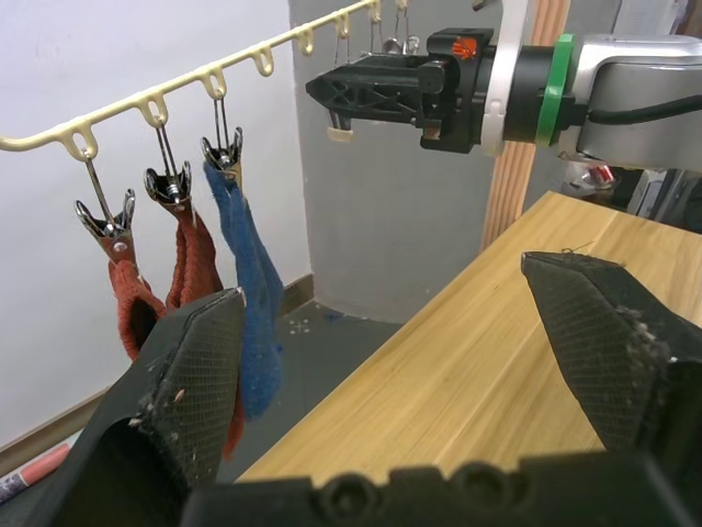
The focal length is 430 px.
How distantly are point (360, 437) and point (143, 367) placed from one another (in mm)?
284

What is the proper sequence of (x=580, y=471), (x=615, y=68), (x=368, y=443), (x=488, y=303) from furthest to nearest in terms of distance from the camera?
(x=488, y=303), (x=368, y=443), (x=615, y=68), (x=580, y=471)

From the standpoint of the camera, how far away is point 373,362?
383 millimetres

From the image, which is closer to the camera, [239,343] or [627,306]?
[627,306]

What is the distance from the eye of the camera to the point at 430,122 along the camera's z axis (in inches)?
9.41

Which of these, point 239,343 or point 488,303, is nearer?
point 239,343

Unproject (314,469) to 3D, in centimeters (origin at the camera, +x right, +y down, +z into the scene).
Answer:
(-2.9, 14.4, 30.5)

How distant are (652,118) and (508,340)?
0.825ft

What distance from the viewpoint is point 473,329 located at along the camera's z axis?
0.42 m

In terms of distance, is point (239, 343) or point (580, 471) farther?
point (239, 343)

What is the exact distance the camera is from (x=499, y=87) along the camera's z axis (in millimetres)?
222

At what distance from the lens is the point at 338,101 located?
0.25 metres

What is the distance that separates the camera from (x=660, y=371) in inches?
2.40

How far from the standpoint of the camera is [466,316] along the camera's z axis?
433mm

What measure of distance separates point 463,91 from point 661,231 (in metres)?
0.46

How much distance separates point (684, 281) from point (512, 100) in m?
0.38

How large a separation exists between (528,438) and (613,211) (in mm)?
392

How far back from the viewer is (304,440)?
0.32m

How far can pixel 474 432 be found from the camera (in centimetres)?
33.3

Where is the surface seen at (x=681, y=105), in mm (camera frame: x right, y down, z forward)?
(143, -70, 189)

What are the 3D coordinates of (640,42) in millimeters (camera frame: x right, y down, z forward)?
(134, -105, 204)

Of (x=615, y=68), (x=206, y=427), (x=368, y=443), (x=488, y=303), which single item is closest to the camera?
(x=206, y=427)

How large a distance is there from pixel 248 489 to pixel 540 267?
76 millimetres
